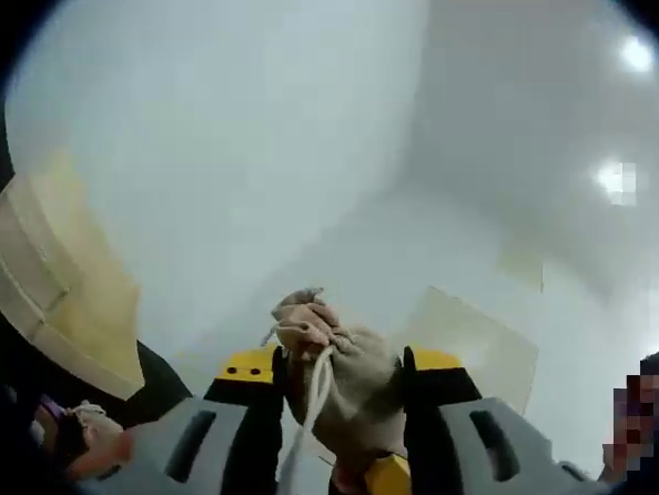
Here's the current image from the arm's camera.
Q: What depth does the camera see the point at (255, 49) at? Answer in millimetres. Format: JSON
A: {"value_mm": 395}
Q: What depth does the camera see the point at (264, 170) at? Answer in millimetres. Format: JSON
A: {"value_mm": 656}
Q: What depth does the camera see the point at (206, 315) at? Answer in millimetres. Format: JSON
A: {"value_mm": 717}
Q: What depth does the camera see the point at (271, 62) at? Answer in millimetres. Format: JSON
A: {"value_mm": 454}
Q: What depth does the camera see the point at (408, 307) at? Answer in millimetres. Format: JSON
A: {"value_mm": 822}
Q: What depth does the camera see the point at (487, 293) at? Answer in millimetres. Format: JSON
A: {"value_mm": 842}
